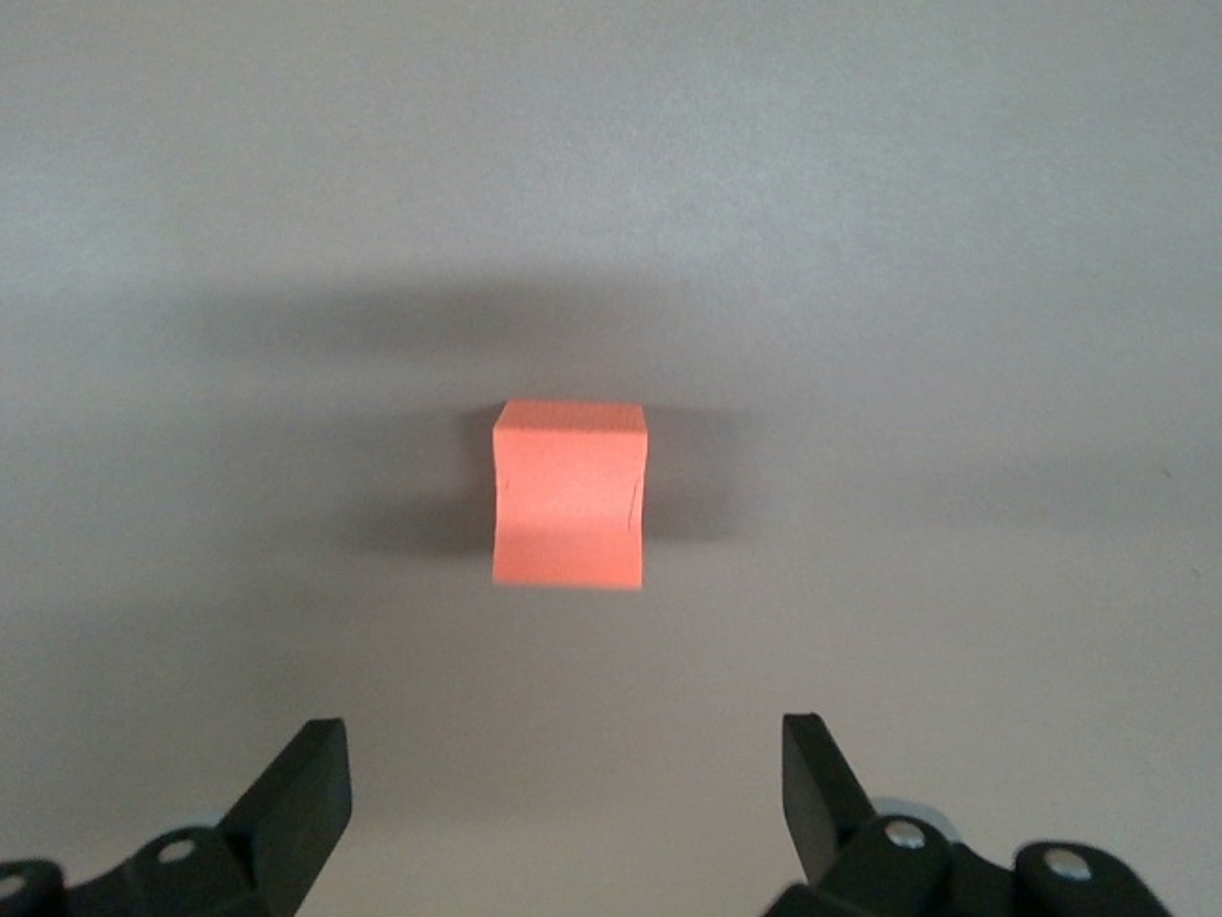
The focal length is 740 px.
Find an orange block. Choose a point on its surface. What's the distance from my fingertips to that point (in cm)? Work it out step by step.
Where the fingertips would meet: pixel (567, 730), depth ~ 16.4 cm
Orange block: pixel (569, 493), depth ~ 29.1 cm
Forward = object depth - fingertip depth = 29.1 - 16.4 = 12.7 cm
Right of the fingertips ~ -0.7 cm
Down from the fingertips ~ -4.7 cm
Straight-line distance = sqrt(forward**2 + right**2 + down**2) = sqrt(12.7**2 + (-0.7)**2 + (-4.7)**2) = 13.6 cm
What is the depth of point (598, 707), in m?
0.376
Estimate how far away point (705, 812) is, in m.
0.393
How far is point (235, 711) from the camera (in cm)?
37.4
